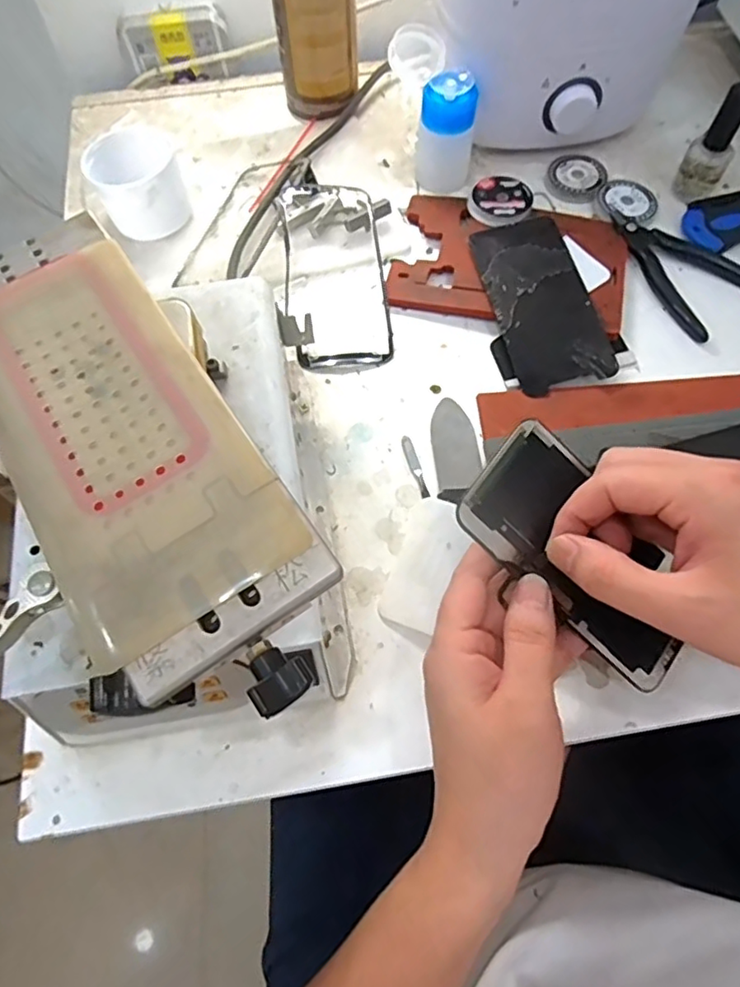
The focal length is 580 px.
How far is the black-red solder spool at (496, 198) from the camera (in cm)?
44.7
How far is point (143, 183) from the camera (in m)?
0.417
